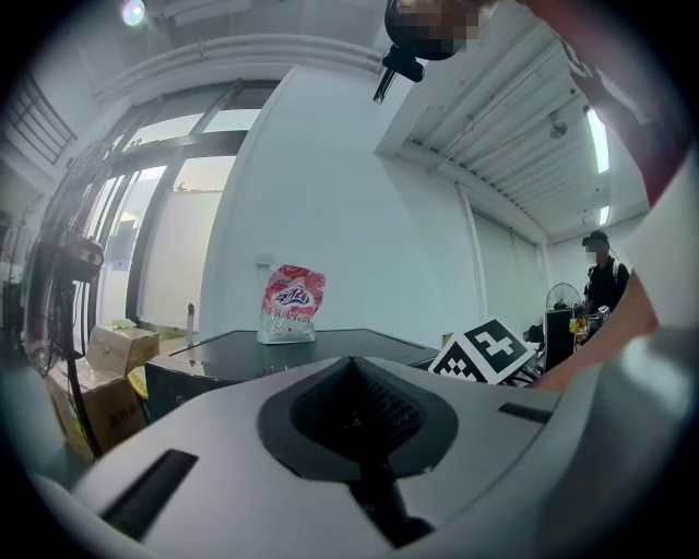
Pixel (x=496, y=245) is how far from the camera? 7ft
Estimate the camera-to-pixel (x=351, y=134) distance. 5ft
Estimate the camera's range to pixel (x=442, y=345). 4ft
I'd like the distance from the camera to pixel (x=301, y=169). 4ft
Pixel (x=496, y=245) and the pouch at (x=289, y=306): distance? 10ft
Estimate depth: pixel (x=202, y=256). 4ft
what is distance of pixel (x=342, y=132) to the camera 4ft
